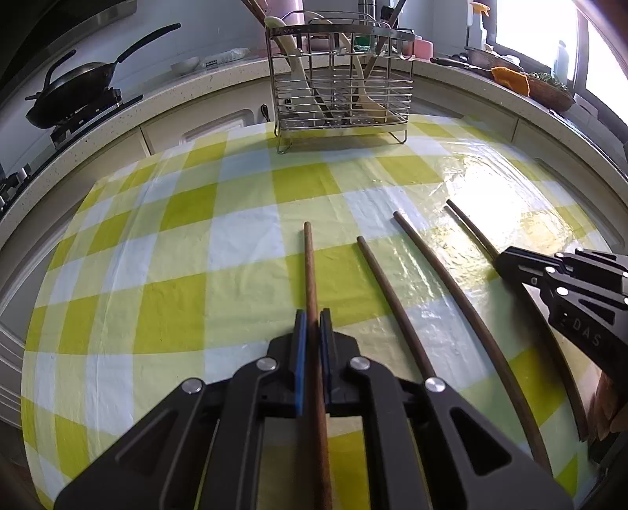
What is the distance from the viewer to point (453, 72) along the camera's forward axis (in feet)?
1.119

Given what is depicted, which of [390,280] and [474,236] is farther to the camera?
[474,236]

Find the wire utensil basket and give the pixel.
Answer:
(341, 86)

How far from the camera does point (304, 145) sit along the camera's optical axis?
26.9 cm

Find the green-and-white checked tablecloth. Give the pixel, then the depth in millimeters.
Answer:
(243,251), 169 millimeters

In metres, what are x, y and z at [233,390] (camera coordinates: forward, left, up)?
(0.064, 0.025, -0.041)

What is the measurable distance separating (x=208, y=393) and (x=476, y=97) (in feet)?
2.057

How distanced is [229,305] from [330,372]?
87mm

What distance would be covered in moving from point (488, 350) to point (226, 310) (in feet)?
0.535

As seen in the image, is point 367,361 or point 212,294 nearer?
point 367,361

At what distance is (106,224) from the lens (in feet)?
0.687

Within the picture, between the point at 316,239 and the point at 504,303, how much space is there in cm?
14.6

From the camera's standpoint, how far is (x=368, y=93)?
21.8 centimetres

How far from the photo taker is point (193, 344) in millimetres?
126

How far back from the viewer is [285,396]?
0.069 meters

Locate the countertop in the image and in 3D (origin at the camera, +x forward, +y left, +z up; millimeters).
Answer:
(204,84), at (325, 199, 317)

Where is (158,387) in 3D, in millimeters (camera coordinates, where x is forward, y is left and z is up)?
(107, 92, -77)

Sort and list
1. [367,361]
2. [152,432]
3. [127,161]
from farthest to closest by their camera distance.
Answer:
[127,161]
[367,361]
[152,432]

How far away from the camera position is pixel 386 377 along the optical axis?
7.1 cm

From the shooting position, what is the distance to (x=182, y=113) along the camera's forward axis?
35.3cm
